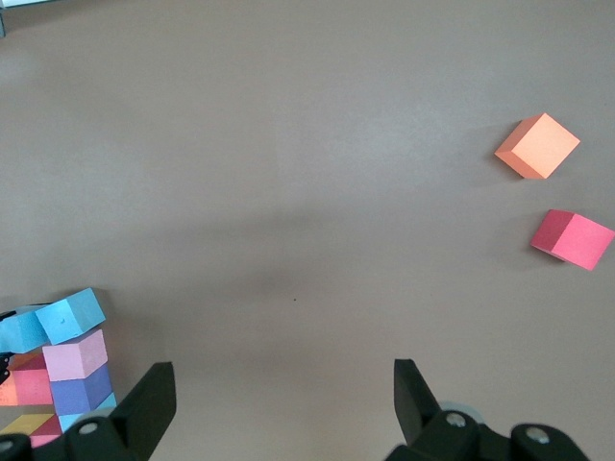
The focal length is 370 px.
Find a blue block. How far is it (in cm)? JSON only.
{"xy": [73, 316], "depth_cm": 57.0}
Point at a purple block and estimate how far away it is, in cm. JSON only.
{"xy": [75, 396], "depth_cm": 59.5}
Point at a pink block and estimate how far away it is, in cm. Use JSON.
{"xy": [567, 235], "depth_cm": 49.9}
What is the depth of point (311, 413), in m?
0.63
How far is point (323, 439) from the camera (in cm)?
63.8
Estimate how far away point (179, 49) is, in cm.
56.1
